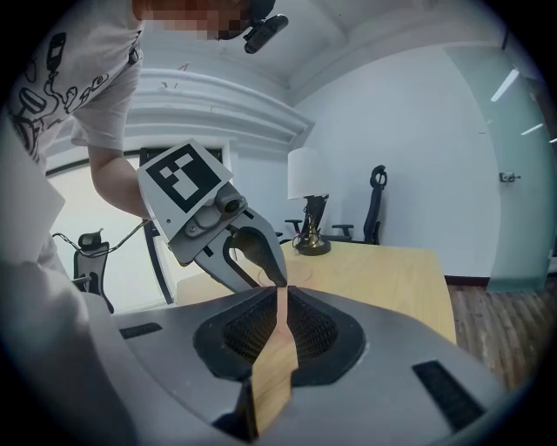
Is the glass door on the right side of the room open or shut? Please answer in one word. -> Shut
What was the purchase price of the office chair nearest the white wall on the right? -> The photo does not show what the chair cost.
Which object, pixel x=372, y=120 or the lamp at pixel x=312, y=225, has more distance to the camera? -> Pixel x=372, y=120
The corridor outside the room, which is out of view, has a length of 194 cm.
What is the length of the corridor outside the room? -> It is 194 cm.
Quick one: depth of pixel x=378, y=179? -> About 94.6 cm
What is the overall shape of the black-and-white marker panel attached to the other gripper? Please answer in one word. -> Square
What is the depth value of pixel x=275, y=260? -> About 15.9 cm
